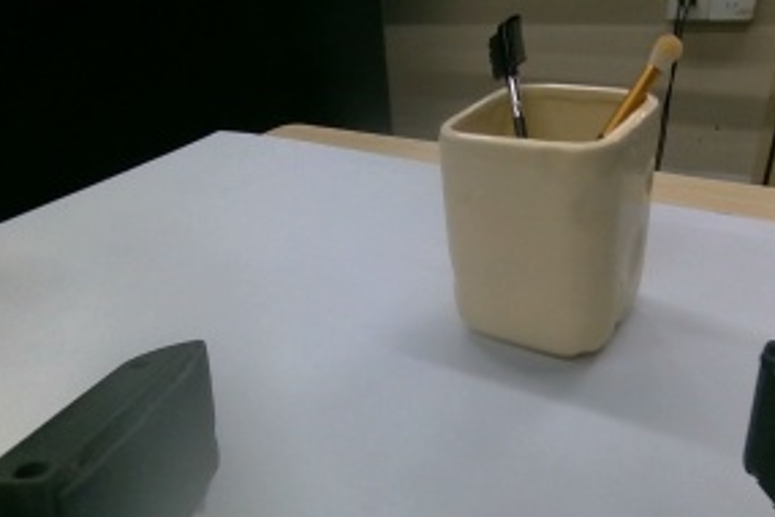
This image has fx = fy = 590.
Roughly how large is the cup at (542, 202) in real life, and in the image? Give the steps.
Actual size ≈ 13.4 cm
Opposite edges: (532, 350), (551, 84)
Size in the image = sqrt((551 - 532)^2 + (350 - 84)^2) = 267 px
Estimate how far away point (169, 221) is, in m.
0.489
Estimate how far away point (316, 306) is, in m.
0.360
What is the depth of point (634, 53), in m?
1.361
